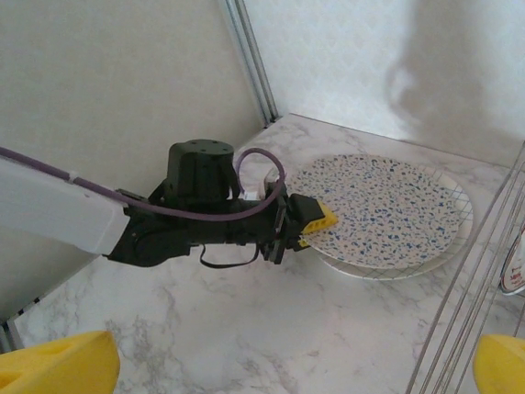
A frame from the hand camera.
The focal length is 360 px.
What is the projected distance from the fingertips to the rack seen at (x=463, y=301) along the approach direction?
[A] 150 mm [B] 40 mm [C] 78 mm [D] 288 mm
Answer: [D] 288 mm
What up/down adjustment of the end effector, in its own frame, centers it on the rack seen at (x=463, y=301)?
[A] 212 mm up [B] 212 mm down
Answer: [B] 212 mm down
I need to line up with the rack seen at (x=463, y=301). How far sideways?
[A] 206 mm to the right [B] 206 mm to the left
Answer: [A] 206 mm to the right
